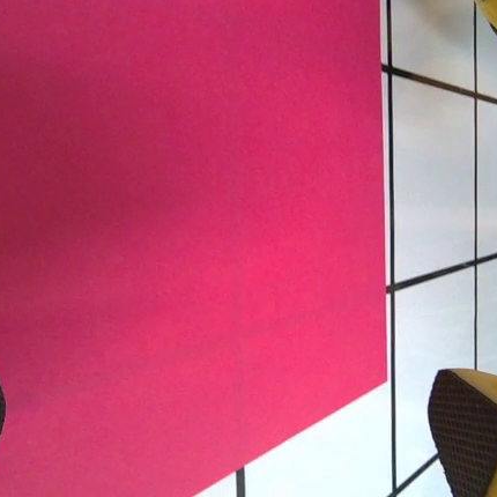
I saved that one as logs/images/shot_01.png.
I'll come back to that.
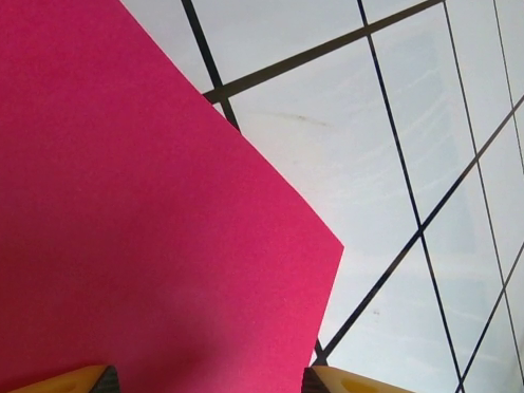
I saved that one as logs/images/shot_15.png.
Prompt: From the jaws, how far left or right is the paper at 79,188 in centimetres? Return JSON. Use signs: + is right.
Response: {"right_cm": -3.0}

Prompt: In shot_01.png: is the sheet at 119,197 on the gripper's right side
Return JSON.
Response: {"answer": false}

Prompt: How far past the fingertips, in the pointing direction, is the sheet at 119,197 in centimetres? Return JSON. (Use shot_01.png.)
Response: {"answer_cm": 4.2}

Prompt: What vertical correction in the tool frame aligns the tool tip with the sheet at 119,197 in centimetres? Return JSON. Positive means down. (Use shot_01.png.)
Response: {"down_cm": -2.5}

